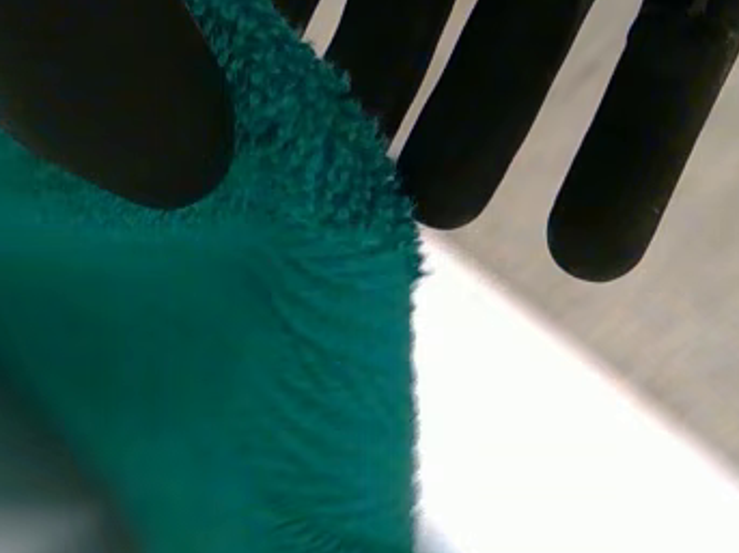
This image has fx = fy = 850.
> how far away is the spot at (582,521) from the spot at (694,183)
1. 11.2 inches 2. 49.1 inches 3. 23.4 inches
1
> What's the distance to the spot at (694,183) from the camera position?
1. 5.8 inches 2. 14.5 inches 3. 9.2 inches 4. 23.1 inches
4
> How far do you reckon the spot at (630,459) is from the spot at (513,306)?
1. 3.3 inches 2. 5.6 inches
2
> Is the spot at (632,360) at a shallower depth than the spot at (630,459)?
1. No 2. Yes
1
> How far does the camera sit from the spot at (503,515)?
1. 14.5 inches 2. 10.1 inches
1
> is the spot at (582,521) nearer to camera compared to the spot at (513,306)
1. Yes 2. No
1
